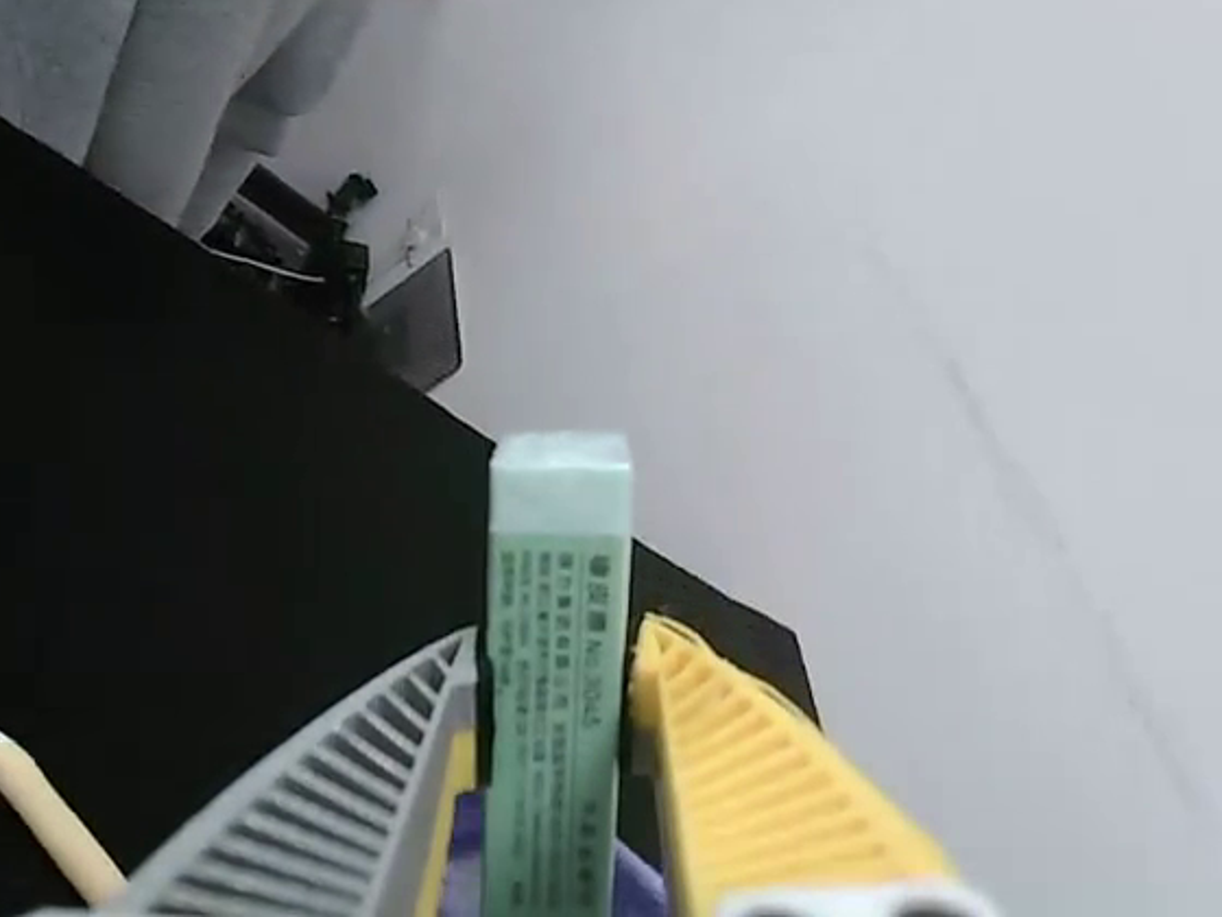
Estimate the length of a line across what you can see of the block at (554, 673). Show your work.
Real span ≈ 1.6 cm
Opposite edges: (490, 672), (623, 676)
Apparent span = √((623 − 490)² + (676 − 672)²) = 133 px
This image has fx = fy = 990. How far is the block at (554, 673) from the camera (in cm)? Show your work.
Depth = focal length × real span ÷ apparent span = 990 × 1.6 ÷ 133 = 11.9 cm
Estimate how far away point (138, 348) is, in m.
0.417
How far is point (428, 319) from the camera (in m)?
1.295
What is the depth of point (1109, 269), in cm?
75.8
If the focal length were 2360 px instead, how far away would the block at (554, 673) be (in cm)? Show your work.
Depth = focal length × real span ÷ apparent span = 2360 × 1.6 ÷ 133 = 28.4 cm
